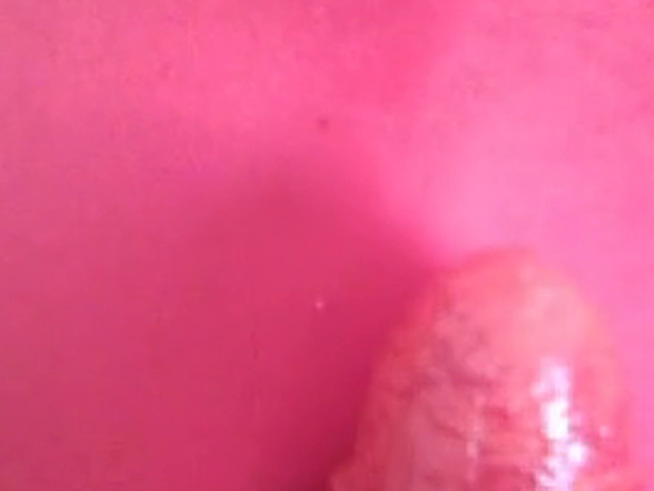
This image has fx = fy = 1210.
Operator: If I'm looking through this camera, how far away is the surface at (134, 80), in mm?
Robot: 121
Operator: Between the surface at (329, 112) and the reddish sausage at (475, 467), which is at greater depth?
Robot: surface at (329, 112)
Operator: Give me the range from the camera to the surface at (294, 210). (in mm)
Robot: 120
